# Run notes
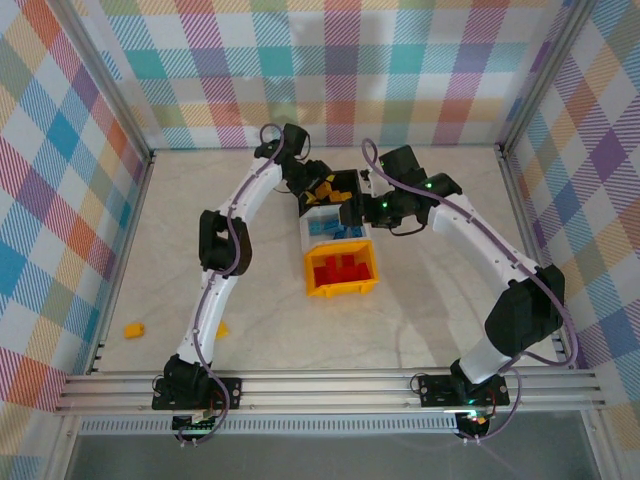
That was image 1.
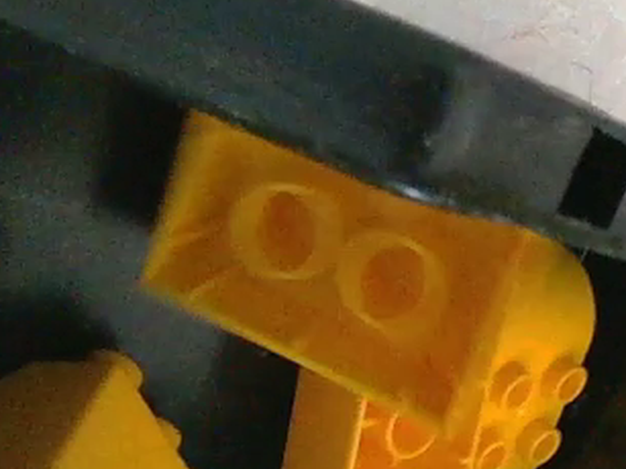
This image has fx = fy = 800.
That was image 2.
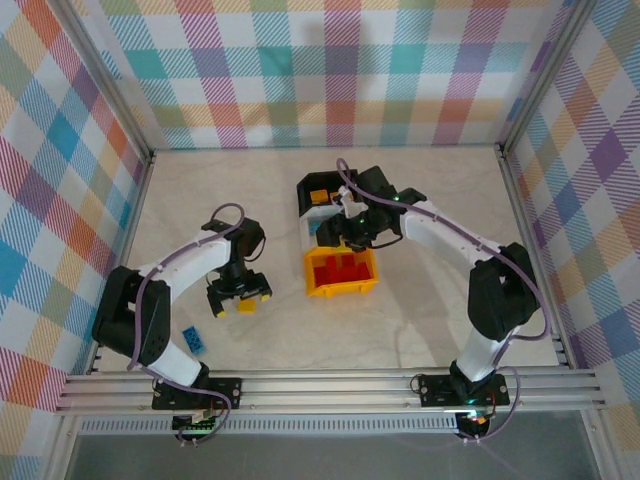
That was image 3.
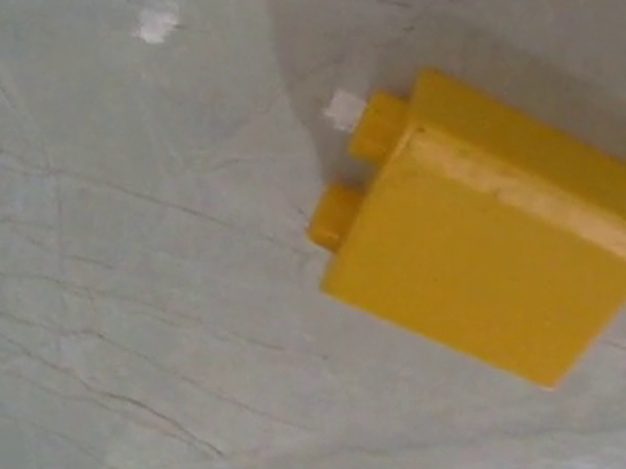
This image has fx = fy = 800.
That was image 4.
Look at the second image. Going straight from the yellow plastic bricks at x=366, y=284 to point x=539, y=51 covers 7.3 centimetres.
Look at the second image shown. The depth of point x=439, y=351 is 10.5 centimetres.
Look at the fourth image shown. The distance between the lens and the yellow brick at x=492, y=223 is 10.1 centimetres.
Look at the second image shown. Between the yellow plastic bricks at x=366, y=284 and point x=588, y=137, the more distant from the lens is the yellow plastic bricks at x=366, y=284.
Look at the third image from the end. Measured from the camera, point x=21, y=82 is 11.0 centimetres away.
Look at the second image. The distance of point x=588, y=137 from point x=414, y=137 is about 1.6 centimetres.
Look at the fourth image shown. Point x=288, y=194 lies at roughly 12.5 centimetres from the camera.
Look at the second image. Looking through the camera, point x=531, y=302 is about 15.1 centimetres away.
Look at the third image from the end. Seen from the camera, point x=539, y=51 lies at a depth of 15.4 centimetres.
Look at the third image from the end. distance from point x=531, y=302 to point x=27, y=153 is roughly 9.2 centimetres
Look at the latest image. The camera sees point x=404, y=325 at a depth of 11.4 centimetres.
